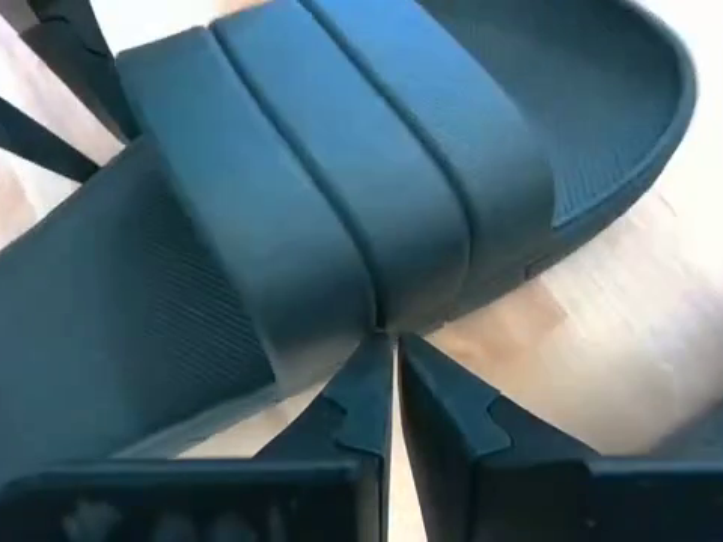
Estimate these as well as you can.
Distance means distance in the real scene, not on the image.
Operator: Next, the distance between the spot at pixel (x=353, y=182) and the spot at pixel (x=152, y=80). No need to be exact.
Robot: My estimate is 5 centimetres.
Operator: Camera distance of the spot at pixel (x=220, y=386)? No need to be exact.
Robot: Its depth is about 13 centimetres.
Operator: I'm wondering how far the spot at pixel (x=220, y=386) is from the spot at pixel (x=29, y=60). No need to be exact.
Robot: They're about 18 centimetres apart.
